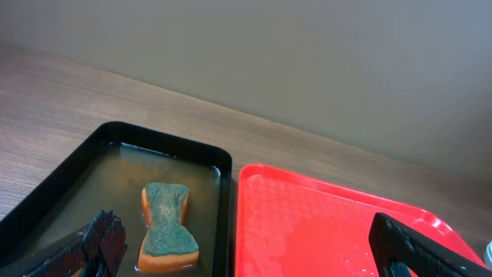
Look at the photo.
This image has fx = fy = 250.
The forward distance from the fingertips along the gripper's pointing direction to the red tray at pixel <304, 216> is 21.2 cm.
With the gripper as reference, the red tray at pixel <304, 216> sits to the right.
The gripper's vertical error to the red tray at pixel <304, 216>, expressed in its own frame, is 19.5 cm down.
